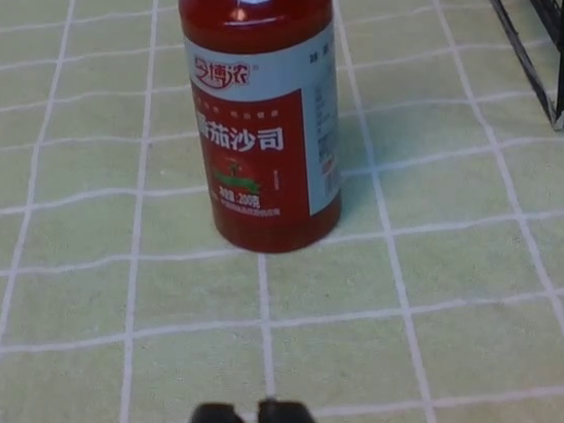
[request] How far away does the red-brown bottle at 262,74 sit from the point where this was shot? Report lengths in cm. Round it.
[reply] About 30 centimetres
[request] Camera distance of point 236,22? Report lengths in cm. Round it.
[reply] About 29 centimetres
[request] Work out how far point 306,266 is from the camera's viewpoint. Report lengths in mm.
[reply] About 342 millimetres
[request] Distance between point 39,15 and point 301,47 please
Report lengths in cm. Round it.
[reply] About 27 centimetres
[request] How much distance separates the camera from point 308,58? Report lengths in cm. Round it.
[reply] About 30 centimetres
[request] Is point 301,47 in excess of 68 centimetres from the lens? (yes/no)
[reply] No
